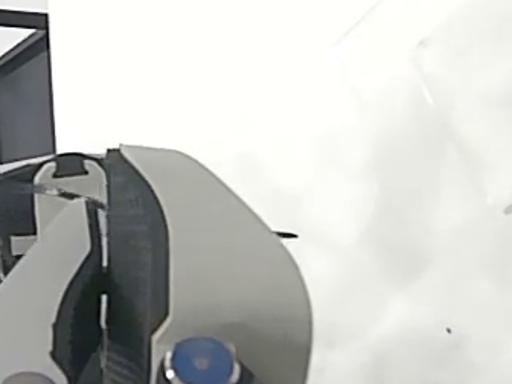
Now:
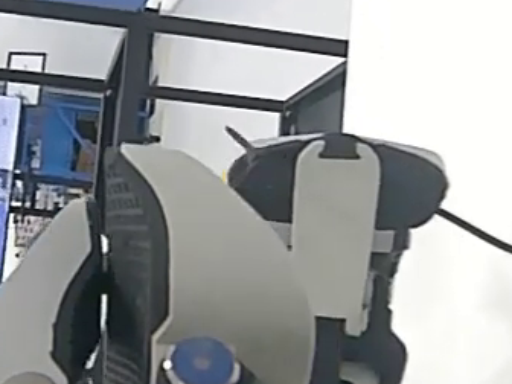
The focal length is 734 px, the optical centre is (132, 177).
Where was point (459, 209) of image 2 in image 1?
hidden
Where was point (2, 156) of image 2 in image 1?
out of view
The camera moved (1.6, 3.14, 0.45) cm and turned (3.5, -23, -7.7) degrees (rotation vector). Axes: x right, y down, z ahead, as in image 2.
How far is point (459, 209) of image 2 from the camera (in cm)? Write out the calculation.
Match in image 1: hidden, so can't triangulate
Depth by eye ~ 42.6 cm
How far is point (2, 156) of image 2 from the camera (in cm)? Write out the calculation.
Match in image 1: out of view, so can't triangulate
Depth by eye ~ 499.0 cm
